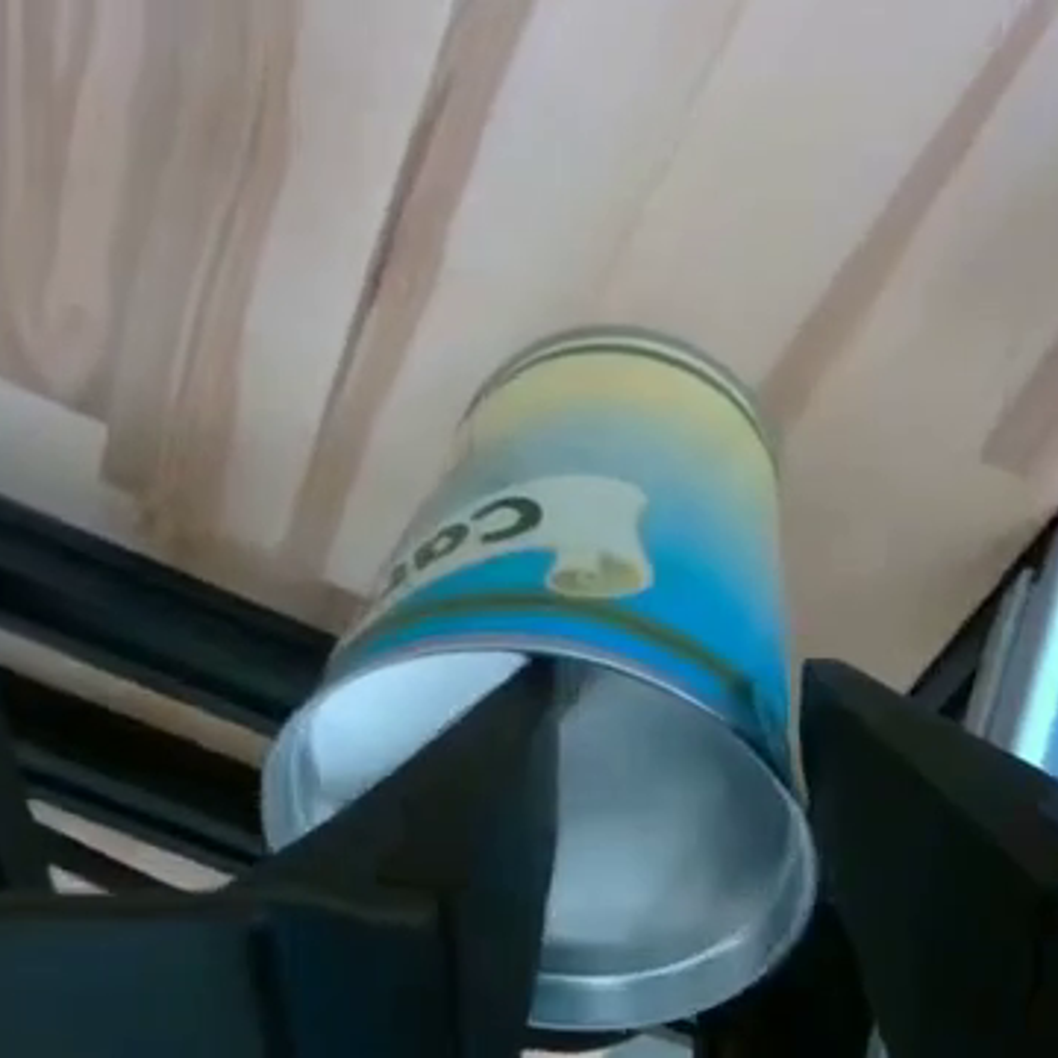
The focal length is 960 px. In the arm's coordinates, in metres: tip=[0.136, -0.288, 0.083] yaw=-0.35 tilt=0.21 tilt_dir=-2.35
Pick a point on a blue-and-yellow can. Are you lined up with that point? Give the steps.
Blue-and-yellow can: at (595, 589)
Where the gripper would land: (677, 693)
Error right in the image ≈ -0.010 m
Error up in the image ≈ 0.007 m
Image right, in the arm's axes = (cos(yaw), sin(yaw)) = (cos(-0.35), sin(-0.35)) = (0.939, -0.343)
Image up, in the arm's axes = (-sin(yaw), cos(yaw)) = (0.343, 0.939)
Move = error right · image right + error up · image up = -0.010 · (0.939, -0.343) + 0.007 · (0.343, 0.939) = (-0.007, 0.010) m
Goal = tip + move = (0.136, -0.288) + (-0.007, 0.010) = (0.129, -0.278) m
Distance to move = √((-0.007)² + 0.010²) = 0.012 m
Lined up (within 0.02 m)? 0.012 < 0.02, so yes
